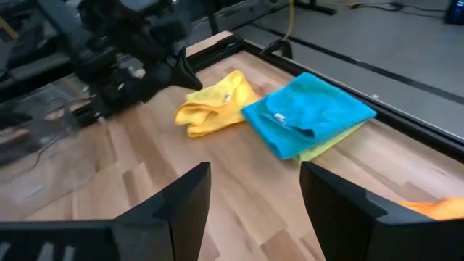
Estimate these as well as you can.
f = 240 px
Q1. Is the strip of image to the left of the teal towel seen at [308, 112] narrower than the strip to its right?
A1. no

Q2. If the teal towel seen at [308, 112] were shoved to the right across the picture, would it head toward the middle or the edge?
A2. the edge

